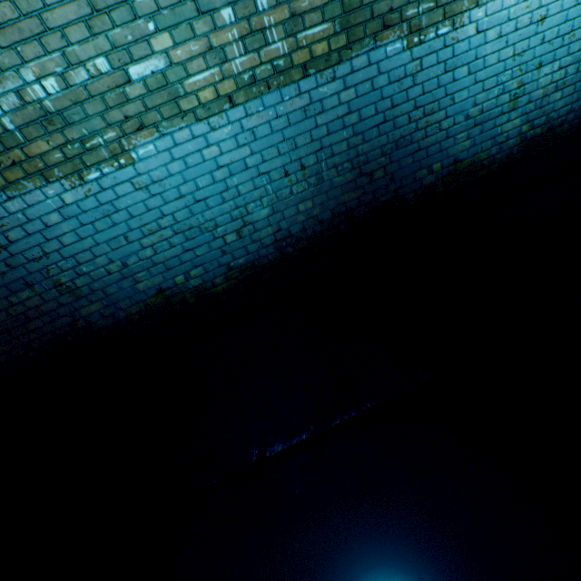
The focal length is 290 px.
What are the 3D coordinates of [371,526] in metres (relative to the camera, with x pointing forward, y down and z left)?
(1.77, 1.43, -0.49)

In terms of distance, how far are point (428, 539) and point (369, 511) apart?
34 centimetres

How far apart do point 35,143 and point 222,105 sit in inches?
54.4

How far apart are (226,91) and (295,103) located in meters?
0.56

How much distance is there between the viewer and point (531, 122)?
306 cm

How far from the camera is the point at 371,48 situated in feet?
7.76

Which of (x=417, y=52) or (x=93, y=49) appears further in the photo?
(x=417, y=52)

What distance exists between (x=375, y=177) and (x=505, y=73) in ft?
4.94

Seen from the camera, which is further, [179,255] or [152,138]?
[179,255]

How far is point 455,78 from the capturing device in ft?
8.70

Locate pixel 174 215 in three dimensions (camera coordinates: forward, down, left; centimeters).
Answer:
(260, -67, 104)

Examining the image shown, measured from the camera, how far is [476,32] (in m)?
2.51

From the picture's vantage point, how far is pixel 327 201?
2.90m

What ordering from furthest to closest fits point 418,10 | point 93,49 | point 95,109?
point 418,10
point 95,109
point 93,49

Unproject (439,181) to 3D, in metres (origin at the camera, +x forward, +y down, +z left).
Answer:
(3.11, -1.17, -1.60)

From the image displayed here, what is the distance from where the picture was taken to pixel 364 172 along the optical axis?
285 cm

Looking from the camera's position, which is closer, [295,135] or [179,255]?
[295,135]

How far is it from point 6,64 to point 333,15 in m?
2.25

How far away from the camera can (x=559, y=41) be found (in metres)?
2.73

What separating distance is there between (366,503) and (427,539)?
0.37m

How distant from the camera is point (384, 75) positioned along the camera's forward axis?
2.49 meters

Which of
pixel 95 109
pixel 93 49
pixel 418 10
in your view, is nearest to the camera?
pixel 93 49

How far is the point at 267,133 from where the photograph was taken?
8.11 ft
